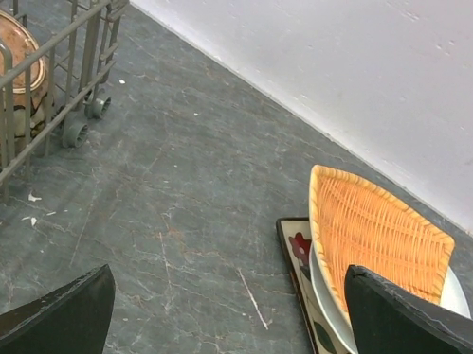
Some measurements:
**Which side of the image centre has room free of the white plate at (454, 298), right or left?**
Left.

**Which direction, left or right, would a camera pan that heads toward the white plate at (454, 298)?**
Right.

